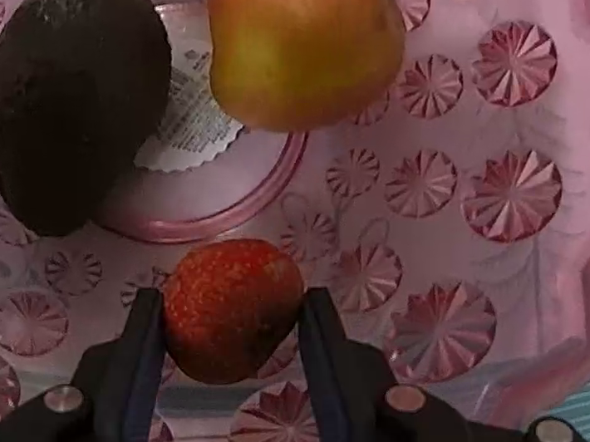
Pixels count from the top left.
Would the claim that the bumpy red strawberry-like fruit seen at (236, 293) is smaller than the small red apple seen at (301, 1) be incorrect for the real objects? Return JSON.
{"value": "no"}
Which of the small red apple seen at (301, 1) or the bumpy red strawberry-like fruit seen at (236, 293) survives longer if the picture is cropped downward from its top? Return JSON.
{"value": "the bumpy red strawberry-like fruit"}
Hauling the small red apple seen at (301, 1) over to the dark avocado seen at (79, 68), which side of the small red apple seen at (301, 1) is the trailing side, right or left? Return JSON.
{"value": "right"}
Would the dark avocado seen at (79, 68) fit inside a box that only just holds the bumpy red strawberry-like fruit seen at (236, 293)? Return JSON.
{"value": "no"}
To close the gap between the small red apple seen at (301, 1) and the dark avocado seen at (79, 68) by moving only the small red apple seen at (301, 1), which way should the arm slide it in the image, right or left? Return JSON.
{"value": "left"}
